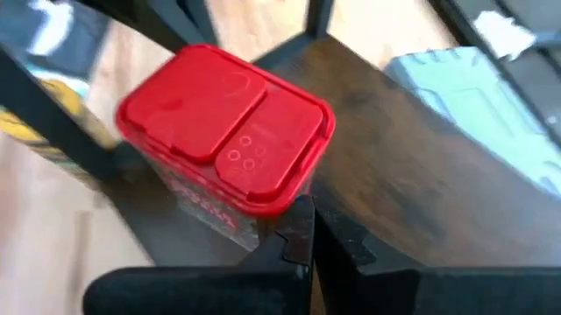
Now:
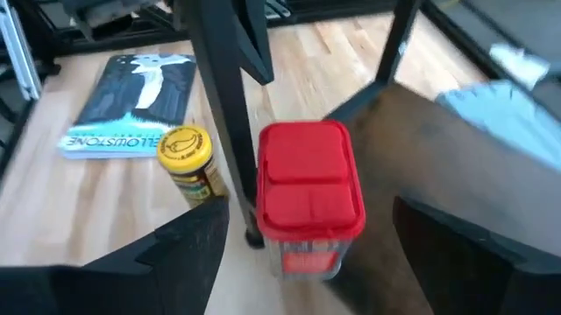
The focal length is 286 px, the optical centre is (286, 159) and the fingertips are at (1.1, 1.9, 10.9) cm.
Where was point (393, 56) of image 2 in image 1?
[319, 0]
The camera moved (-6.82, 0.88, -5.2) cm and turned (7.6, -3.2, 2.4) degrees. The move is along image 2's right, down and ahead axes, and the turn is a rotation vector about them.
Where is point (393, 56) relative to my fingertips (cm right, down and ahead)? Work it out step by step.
In image 1: (319, 0)
Lens distortion: small
Without the rotation = (319, 0) rotated by (-7.6, 3.2, -2.4) degrees = (327, 44)
Disparity in x = 327 - 393 = -66 px
Pixels from centre = 327 - 286 = 41 px
Depth = (focal length × move right - pixels from centre × move ahead) / disparity = (286 × (-6.82) - 41 × (-5.2)) / (-66) = (-1950.52 - (-213.2)) / (-66) = -1737.32 / (-66) = 26.3 cm
Right of the camera = (x - centre x) × depth / focal length = (393 - 286) × 26.3 / 286 = 9.8 cm
Down from the camera = (y - centre y) × depth / focal length = (56 - 159) × 26.3 / 286 = -9.5 cm
From the fingertips = (right, down, depth) - fingertips = (9.8, -9.5, 26.3) - (1.1, 1.9, 10.9) = (8.7, -11.4, 15.4) cm
Would closing now pinch that exact spot? no
